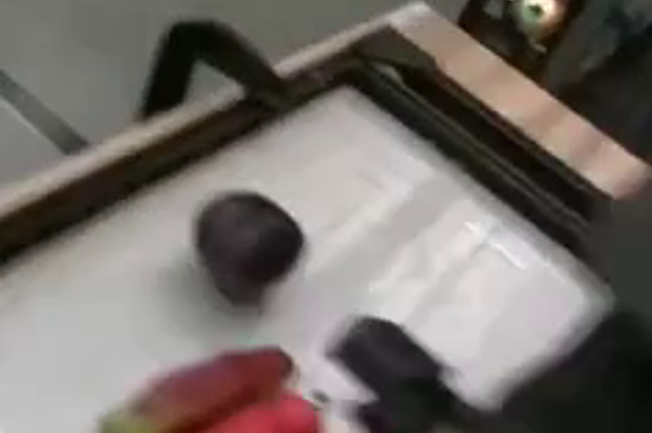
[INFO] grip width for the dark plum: 6.0 cm
